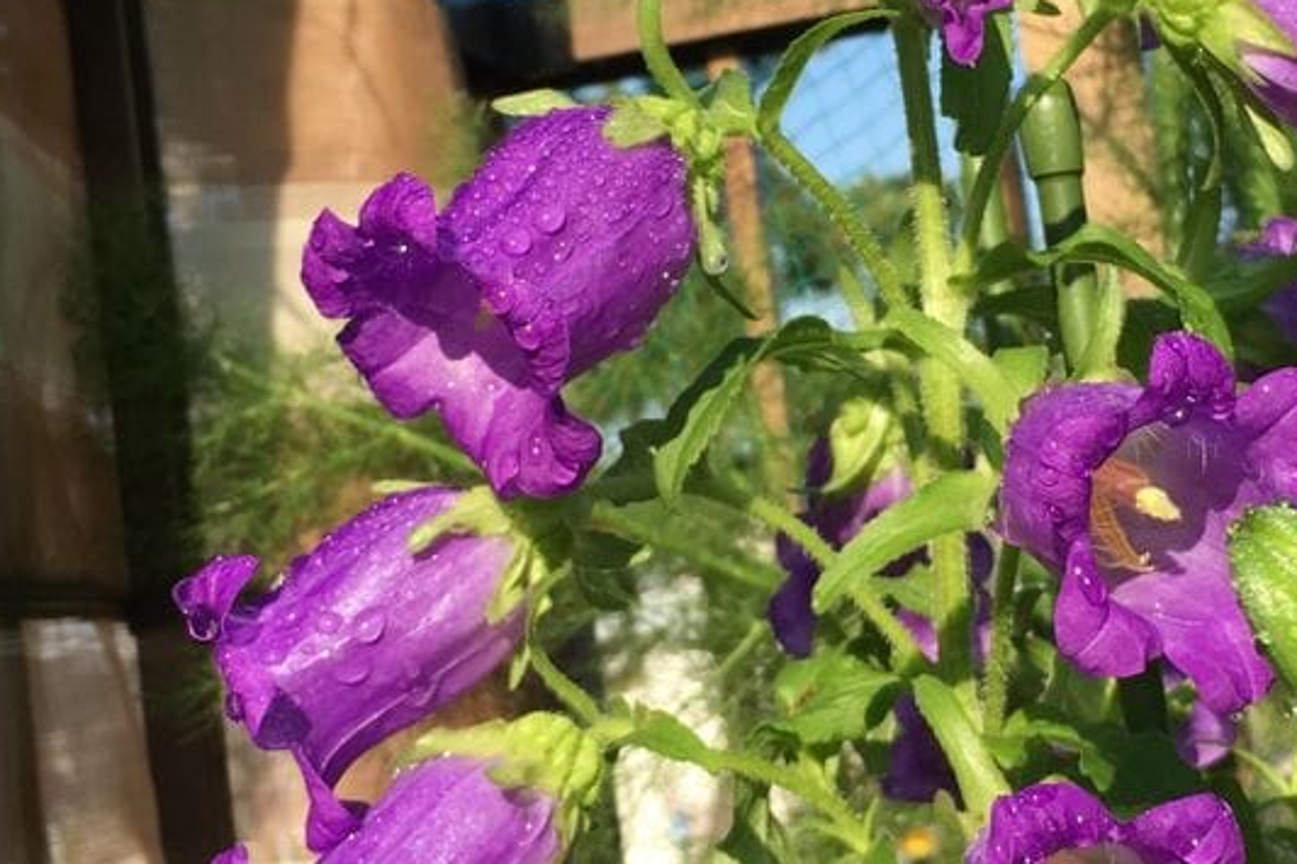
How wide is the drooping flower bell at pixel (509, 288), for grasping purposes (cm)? 4.7 cm, roughly.
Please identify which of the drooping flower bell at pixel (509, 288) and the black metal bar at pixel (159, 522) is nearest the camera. The closer one is the drooping flower bell.
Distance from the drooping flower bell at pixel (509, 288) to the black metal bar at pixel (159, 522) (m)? Just about 0.469 m.
